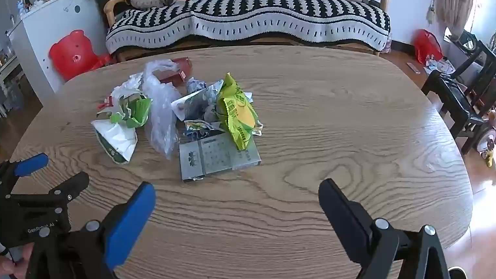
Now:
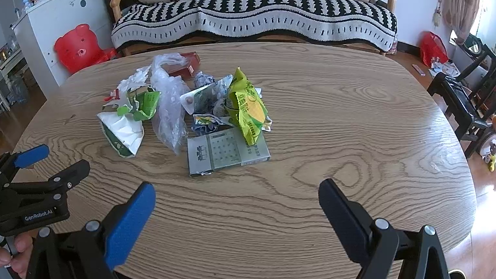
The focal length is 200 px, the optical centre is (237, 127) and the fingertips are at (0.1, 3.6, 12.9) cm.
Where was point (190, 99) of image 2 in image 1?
[181, 105]
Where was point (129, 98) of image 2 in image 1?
[122, 105]
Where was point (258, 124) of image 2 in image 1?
[248, 129]
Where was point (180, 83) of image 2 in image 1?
[171, 89]
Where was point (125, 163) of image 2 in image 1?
[119, 170]
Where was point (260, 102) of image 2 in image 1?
[250, 107]
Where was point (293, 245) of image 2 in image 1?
[284, 248]
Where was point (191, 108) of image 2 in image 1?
[182, 114]
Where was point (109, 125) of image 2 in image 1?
[103, 133]
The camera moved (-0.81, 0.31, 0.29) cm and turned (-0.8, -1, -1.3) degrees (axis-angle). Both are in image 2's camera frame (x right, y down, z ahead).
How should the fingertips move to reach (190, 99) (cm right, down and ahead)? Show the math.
In image 1: (181, 105)
Lens distortion: small
Corrected for the turn = (181, 105) rotated by (0.8, 1, 1.3) degrees = (185, 101)
Disparity in x = 185 - 190 = -5 px, too small to triangulate
Depth ≈ 27.5 cm
Right of the camera ≈ -6.6 cm
Down from the camera ≈ -4.0 cm
From the fingertips = (right, down, depth) - fingertips = (-6.6, -4.0, 27.5) - (0.1, 3.6, 12.9) = (-6.7, -7.6, 14.6) cm
Is that point where the fingertips would close? no
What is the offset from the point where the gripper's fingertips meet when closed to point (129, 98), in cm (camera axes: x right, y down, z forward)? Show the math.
In image 1: (122, 105)
Lens distortion: too large to triangulate
Depth ≈ 23.7 cm
Right of the camera ≈ -14.4 cm
Down from the camera ≈ -3.9 cm
From the fingertips = (right, down, depth) - fingertips = (-14.4, -3.9, 23.7) - (0.1, 3.6, 12.9) = (-14.5, -7.5, 10.8) cm
Is that point where the fingertips would close? no
